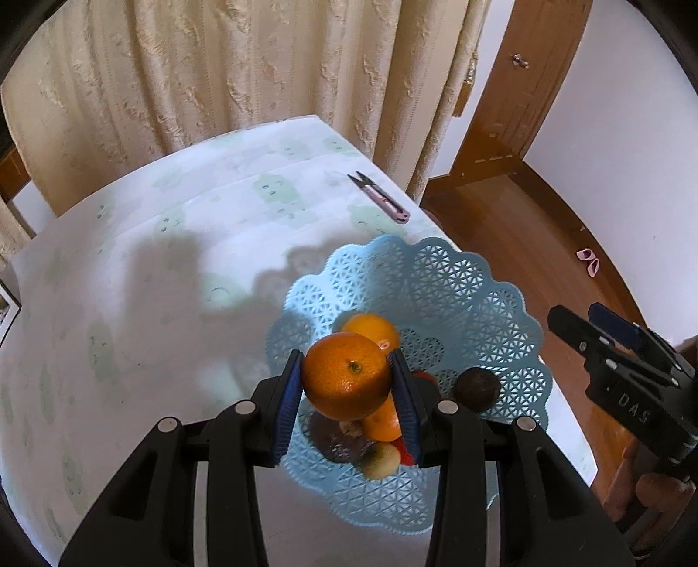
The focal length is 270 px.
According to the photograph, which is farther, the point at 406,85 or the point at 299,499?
the point at 406,85

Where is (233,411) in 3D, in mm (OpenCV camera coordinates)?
(-35, 38, 70)

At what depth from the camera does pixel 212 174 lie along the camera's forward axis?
303mm

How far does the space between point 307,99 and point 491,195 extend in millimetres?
1481

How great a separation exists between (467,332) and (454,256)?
0.224 ft

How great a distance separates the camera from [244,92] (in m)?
0.409

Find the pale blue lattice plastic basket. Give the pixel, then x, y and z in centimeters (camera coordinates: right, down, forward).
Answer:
(480, 296), at (11.5, 0.8, 21.1)

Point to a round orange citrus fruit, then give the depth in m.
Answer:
(347,374), 0.099 m

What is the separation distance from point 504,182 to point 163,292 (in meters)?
2.194

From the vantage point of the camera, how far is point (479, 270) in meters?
0.207

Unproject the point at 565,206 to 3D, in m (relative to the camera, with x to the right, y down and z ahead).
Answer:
(1.718, -0.633, 1.507)

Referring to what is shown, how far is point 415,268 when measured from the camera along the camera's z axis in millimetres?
218

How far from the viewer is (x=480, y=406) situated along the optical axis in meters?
0.170

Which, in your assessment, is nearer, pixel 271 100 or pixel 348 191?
pixel 348 191

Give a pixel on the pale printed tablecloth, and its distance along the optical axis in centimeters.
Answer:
(130, 283), 21.5 centimeters

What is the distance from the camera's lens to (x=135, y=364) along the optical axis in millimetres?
179

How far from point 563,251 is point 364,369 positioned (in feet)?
6.727

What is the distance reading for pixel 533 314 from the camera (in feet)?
3.712

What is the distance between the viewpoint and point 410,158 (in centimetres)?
82.7
